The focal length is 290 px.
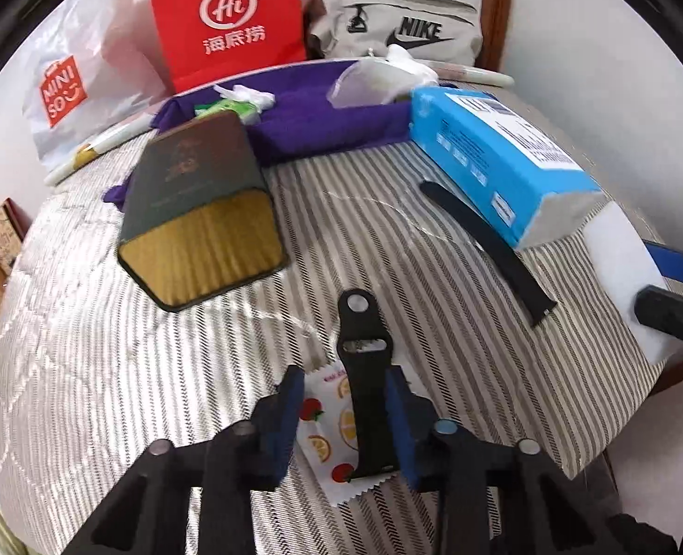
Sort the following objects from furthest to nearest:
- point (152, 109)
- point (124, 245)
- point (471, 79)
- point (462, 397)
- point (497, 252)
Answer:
point (471, 79) > point (152, 109) > point (497, 252) > point (462, 397) > point (124, 245)

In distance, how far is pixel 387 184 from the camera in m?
0.21

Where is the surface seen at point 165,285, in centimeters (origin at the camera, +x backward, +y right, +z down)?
(-13.1, -9.3, 0.3)

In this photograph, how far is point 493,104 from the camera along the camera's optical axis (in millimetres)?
192

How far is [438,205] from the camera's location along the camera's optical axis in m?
0.20

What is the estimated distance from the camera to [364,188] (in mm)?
207

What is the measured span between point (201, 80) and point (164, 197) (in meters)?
0.41

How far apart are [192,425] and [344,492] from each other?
0.08m

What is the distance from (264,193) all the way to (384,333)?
0.09 metres

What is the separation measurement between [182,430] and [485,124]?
0.873ft

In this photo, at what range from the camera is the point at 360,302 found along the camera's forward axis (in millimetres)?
150

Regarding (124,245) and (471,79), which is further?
(471,79)

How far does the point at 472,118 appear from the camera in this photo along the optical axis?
16.9 centimetres

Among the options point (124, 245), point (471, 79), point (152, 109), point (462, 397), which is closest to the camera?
point (124, 245)

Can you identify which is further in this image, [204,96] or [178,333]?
[204,96]

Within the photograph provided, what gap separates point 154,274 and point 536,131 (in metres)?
0.28

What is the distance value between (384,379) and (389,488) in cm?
5.2

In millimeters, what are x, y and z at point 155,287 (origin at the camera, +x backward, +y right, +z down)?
(-128, -98, 3)

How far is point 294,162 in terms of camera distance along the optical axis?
22.9cm

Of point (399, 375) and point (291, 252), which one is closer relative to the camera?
point (399, 375)

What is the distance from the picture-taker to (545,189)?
0.13 metres

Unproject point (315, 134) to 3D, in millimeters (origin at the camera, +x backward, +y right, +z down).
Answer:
(-214, -22, -119)

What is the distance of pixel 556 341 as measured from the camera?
5.43 inches
